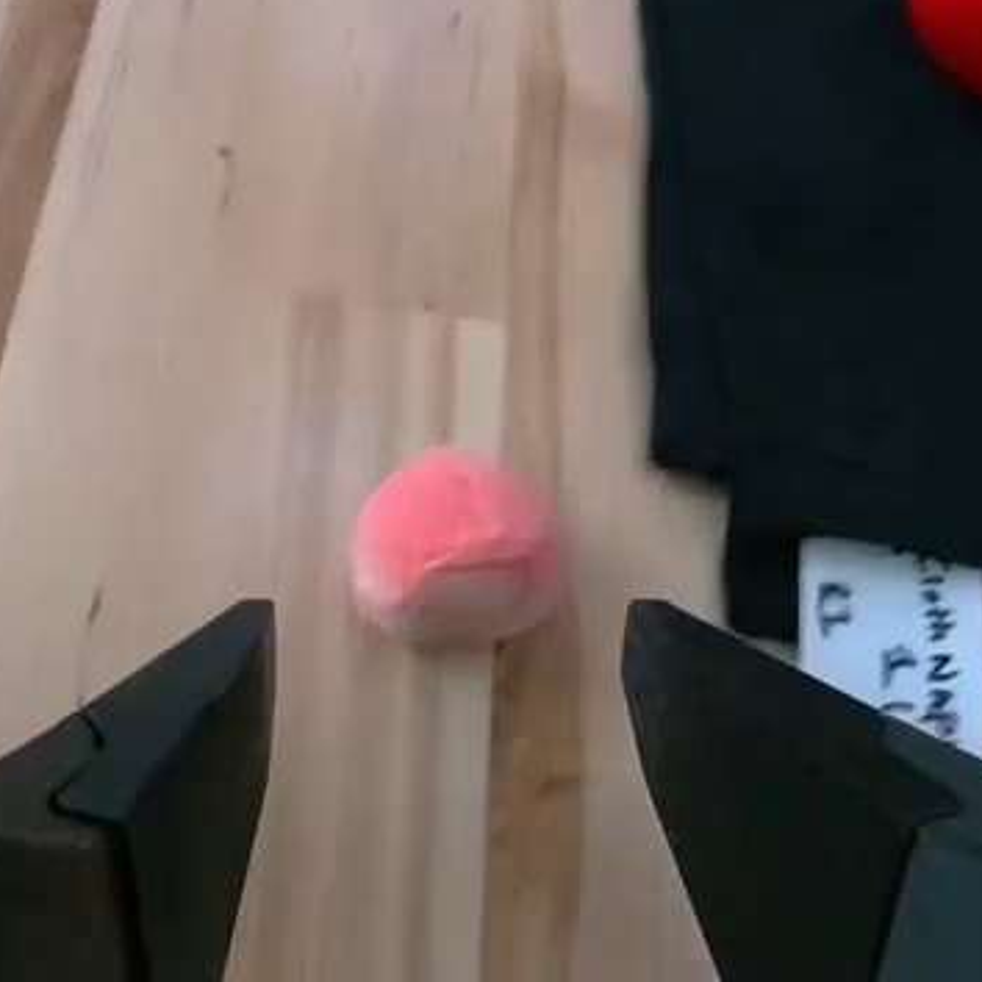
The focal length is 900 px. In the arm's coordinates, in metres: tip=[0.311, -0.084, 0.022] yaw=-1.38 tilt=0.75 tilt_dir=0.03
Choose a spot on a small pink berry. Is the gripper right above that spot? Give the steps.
Small pink berry: at (456, 547)
Spot straight below the gripper: (410, 700)
Gap right in the image ≈ 0.001 m
Gap up in the image ≈ 0.015 m
Image right, in the arm's axes = (cos(yaw), sin(yaw)) = (cos(-1.38), sin(-1.38)) = (0.190, -0.982)
Image up, in the arm's axes = (-sin(yaw), cos(yaw)) = (0.982, 0.190)
Move = gap right · image right + gap up · image up = 0.001 · (0.190, -0.982) + 0.015 · (0.982, 0.190) = (0.015, 0.002) m
Goal = tip + move = (0.311, -0.084) + (0.015, 0.002) = (0.326, -0.082) m
Distance to move = √(0.015² + 0.002²) = 0.015 m
Lined up (within 0.02 m)? 0.015 < 0.02, so yes
